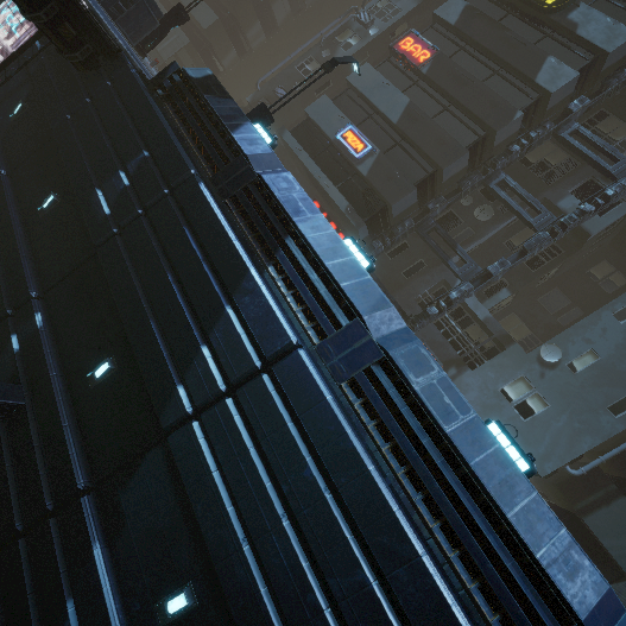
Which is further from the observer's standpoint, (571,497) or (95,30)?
(571,497)

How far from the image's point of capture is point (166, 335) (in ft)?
29.4

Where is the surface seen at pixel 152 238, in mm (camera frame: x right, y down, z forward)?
(-4386, -2026, 10175)

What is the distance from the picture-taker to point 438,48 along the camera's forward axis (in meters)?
22.2

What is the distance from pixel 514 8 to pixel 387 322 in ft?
75.2

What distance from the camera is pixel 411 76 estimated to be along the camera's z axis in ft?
72.5

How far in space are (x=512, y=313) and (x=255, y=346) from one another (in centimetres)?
1999

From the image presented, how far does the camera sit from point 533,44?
2010cm

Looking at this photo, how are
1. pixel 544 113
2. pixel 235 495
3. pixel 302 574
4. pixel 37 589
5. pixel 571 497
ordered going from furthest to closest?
1. pixel 544 113
2. pixel 571 497
3. pixel 37 589
4. pixel 235 495
5. pixel 302 574

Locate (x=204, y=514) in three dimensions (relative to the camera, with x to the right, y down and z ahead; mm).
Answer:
(-2169, 4021, 7353)

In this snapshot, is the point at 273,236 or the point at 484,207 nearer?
the point at 273,236

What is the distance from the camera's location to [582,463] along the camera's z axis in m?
18.7

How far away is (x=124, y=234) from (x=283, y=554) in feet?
29.3

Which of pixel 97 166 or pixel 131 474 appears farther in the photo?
pixel 97 166

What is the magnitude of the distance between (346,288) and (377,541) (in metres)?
5.01

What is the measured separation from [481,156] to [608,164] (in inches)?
218

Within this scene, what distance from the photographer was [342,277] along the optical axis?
29.2ft

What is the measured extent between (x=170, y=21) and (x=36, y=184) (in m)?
11.2

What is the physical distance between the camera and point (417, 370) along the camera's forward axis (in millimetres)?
7867

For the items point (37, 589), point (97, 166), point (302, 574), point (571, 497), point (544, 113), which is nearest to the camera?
point (302, 574)

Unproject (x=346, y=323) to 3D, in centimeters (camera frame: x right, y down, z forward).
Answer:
(70, 24, 833)

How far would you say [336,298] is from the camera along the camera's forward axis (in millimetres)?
8753

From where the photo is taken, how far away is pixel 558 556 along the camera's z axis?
635 cm
